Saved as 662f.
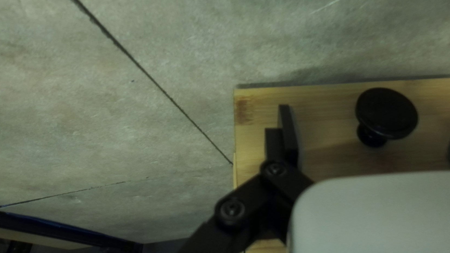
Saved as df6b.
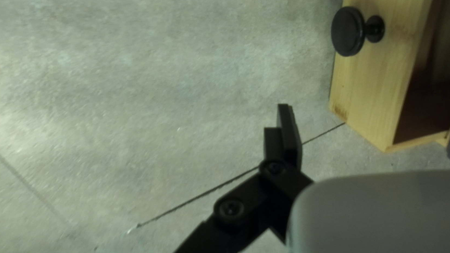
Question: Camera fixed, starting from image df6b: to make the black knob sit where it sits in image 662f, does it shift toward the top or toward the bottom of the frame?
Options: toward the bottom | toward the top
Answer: toward the bottom

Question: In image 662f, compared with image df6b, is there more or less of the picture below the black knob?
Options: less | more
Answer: less

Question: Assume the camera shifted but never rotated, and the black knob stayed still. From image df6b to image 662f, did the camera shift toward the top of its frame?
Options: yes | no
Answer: yes

